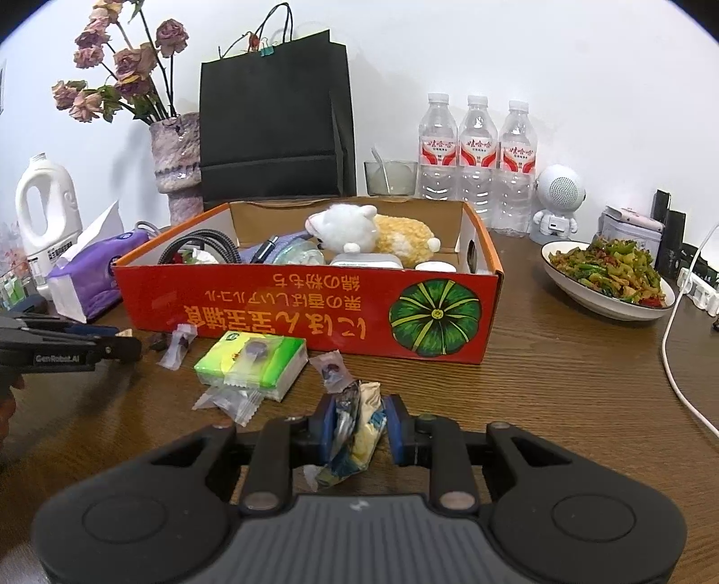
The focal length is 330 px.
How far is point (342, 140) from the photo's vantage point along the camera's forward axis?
1.496ft

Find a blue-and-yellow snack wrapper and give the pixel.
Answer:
[355,434]

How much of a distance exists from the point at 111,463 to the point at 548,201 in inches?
23.70

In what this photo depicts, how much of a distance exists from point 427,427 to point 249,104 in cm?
54.3

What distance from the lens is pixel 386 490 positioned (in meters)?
0.150

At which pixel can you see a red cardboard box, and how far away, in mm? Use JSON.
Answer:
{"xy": [315, 310], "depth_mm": 228}

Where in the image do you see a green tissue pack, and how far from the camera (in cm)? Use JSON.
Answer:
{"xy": [254, 362], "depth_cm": 19.9}

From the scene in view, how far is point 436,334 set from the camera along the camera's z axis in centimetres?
22.0

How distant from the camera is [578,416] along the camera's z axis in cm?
17.9

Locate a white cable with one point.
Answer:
(667, 368)

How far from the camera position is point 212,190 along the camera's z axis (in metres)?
0.508

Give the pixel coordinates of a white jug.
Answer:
(45, 216)

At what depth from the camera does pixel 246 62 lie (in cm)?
39.6

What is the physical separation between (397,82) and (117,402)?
58.2cm

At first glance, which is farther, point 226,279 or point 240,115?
point 240,115

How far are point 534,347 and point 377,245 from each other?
0.183 metres

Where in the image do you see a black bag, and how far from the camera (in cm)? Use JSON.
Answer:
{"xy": [274, 126], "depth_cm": 43.8}

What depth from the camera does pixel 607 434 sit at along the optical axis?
0.162m

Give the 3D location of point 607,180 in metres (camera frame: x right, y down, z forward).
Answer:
(0.436, -0.252, 0.430)

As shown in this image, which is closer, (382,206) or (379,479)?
(379,479)

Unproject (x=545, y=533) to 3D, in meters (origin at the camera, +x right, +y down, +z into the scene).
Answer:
(0.031, 0.036, 0.042)

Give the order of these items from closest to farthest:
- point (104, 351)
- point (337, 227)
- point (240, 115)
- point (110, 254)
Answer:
1. point (104, 351)
2. point (337, 227)
3. point (110, 254)
4. point (240, 115)

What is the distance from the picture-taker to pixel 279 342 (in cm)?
22.2
